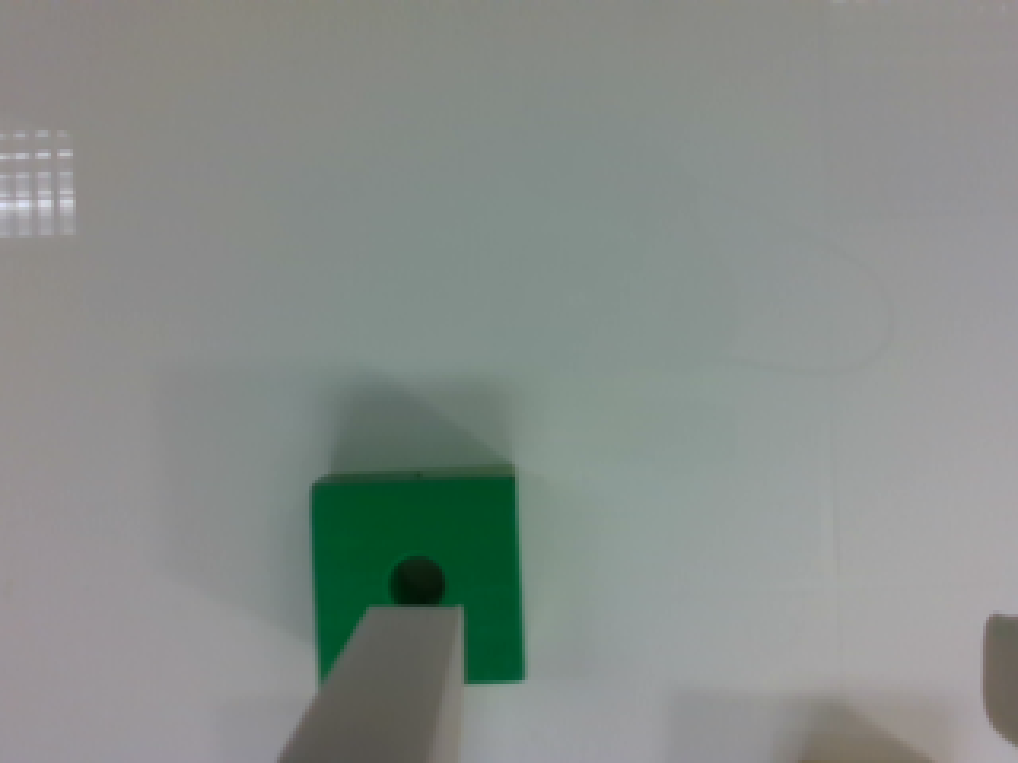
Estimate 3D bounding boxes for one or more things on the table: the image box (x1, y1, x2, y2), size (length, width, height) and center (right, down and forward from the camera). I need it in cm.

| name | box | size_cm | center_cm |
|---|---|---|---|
| green block | [312, 471, 525, 684] | [6.2, 6.0, 2.9] | [-2.7, 5.7, 30.0] |

